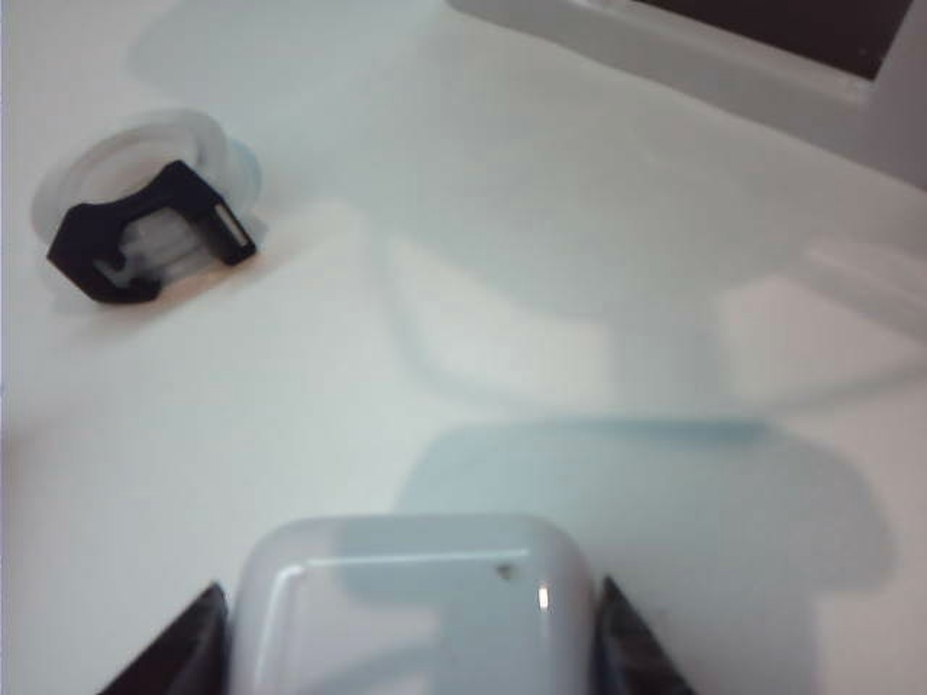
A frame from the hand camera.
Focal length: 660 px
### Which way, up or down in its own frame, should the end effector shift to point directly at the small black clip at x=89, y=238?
up

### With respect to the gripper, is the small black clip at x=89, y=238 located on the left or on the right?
left

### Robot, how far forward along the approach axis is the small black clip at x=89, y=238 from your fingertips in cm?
7.3

